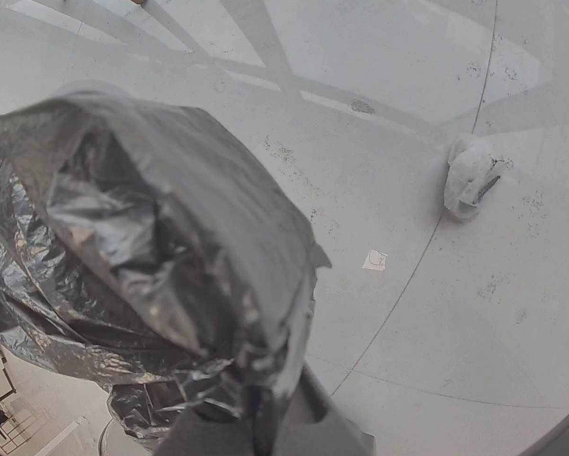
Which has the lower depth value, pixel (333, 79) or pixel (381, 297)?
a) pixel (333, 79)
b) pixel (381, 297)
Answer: a) pixel (333, 79)
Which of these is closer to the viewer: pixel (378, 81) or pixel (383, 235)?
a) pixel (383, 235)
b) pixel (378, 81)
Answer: b) pixel (378, 81)
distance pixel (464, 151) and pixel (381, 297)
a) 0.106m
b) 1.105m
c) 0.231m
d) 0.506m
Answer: c) 0.231m
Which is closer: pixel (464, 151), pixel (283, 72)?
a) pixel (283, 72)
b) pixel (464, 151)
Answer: b) pixel (464, 151)
